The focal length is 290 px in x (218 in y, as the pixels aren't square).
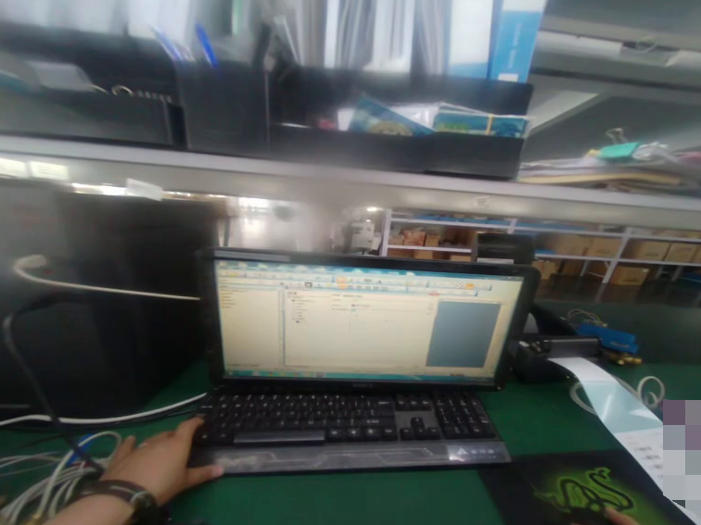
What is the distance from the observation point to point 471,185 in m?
0.34

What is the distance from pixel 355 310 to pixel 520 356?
0.38m

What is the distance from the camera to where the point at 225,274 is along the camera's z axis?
0.40m

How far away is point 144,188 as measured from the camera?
1.191 ft

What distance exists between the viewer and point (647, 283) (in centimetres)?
548.1

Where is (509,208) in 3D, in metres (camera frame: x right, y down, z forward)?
(0.203, -0.091, 0.362)

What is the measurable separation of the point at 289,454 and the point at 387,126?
517mm

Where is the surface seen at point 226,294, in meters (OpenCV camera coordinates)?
(-0.161, 0.058, 0.407)

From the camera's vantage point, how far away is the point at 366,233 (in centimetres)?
108.1

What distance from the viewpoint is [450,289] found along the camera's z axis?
0.39m

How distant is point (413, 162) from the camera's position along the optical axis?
32.7 cm

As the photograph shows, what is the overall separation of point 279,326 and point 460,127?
38.0 centimetres

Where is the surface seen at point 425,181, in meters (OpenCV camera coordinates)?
(0.087, -0.122, 0.341)

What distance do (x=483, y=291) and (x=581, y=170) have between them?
0.22 m

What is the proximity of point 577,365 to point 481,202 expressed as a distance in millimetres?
475

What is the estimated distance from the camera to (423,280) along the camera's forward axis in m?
0.39

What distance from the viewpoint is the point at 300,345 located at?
42.2 cm

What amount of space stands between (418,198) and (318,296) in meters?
0.21
